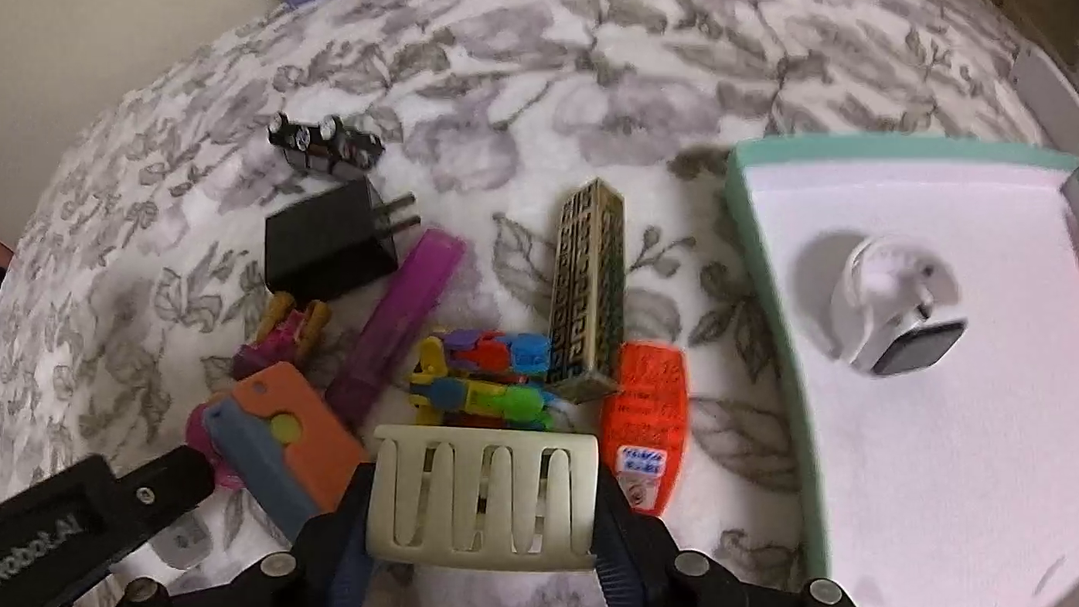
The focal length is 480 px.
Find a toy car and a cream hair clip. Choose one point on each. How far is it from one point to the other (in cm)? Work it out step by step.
Toy car: pixel (327, 139), depth ≈ 19.9 cm
Cream hair clip: pixel (481, 498), depth ≈ 10.1 cm
Difference in the image plane ≈ 15.1 cm
Depth difference = 19.9 - 10.1 = 9.8 cm
Total distance = √(difference in the image plane² + depth difference²) = √(15.1² + 9.8²) = 18.0 cm
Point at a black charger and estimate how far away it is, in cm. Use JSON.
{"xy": [330, 242], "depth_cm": 17.6}
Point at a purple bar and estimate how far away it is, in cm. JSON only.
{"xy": [399, 325], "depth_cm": 17.7}
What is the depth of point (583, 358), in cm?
13.0
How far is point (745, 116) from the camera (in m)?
0.17
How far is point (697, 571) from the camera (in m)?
0.07
